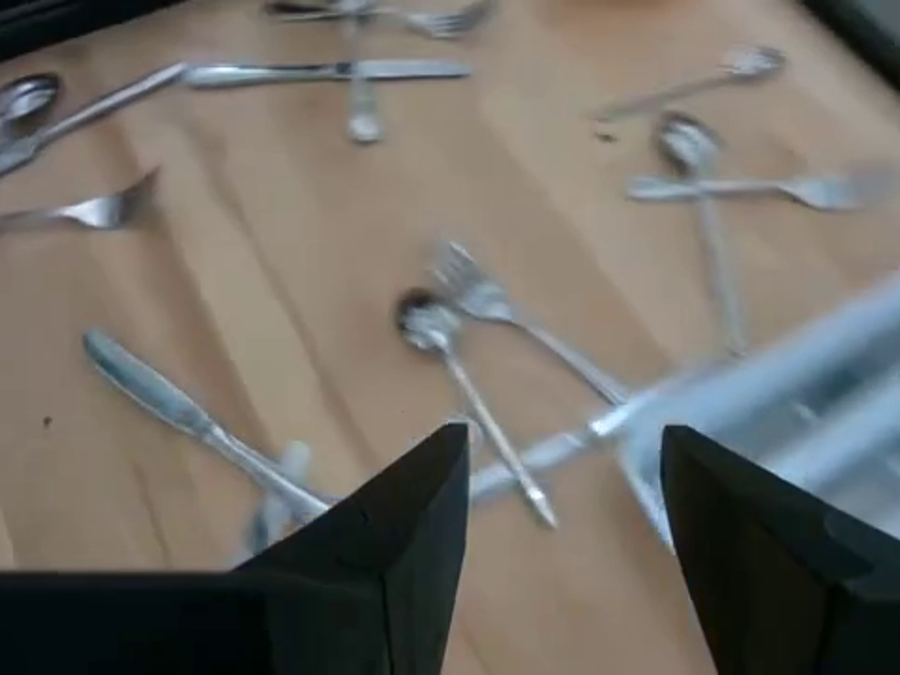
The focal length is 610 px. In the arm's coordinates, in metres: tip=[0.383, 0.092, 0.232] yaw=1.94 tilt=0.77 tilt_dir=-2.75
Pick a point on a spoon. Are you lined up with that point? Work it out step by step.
Spoon: pixel (424, 323)
Going straight down, the gripper lands at: (537, 551)
Gap right in the image ≈ -0.070 m
Gap up in the image ≈ 0.133 m
Image right, in the arm's axes = (cos(yaw), sin(yaw)) = (cos(1.94), sin(1.94)) = (-0.361, 0.933)
Image up, in the arm's axes = (-sin(yaw), cos(yaw)) = (-0.933, -0.361)
Move = gap right × image right + gap up × image up = -0.070 × (-0.361, 0.933) + 0.133 × (-0.933, -0.361) = (-0.099, -0.113) m
Target = tip + move = (0.383, 0.092) + (-0.099, -0.113) = (0.284, -0.021) m
Distance to move = √((-0.099)² + (-0.113)²) = 0.150 m
Lined up (within 0.02 m)? 0.150 ≥ 0.02, so no
